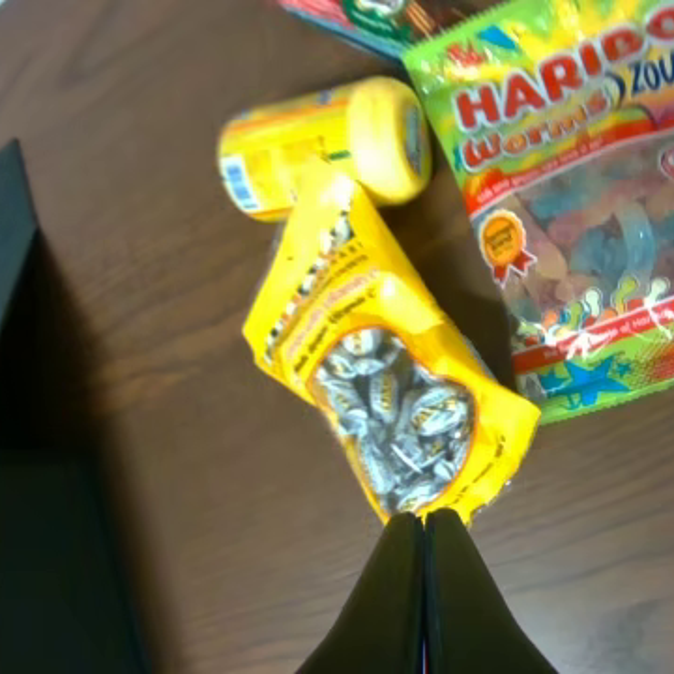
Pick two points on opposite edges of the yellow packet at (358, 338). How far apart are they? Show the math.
Actual span ≈ 15.4 cm
Opposite edges: (281, 241), (489, 501)
Span in pixels = √((489 − 281)² + (501 − 241)²) = 333 px
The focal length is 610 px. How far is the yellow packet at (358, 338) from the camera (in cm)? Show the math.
Distance from the camera = focal length × actual span ÷ span in pixels = 610 × 15.4 ÷ 333 = 28.2 cm
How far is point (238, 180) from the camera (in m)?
0.29
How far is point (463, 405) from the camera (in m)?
0.24
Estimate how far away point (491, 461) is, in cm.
24.3
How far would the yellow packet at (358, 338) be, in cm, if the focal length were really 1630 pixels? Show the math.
Distance from the camera = focal length × actual span ÷ span in pixels = 1630 × 15.4 ÷ 333 = 75.4 cm
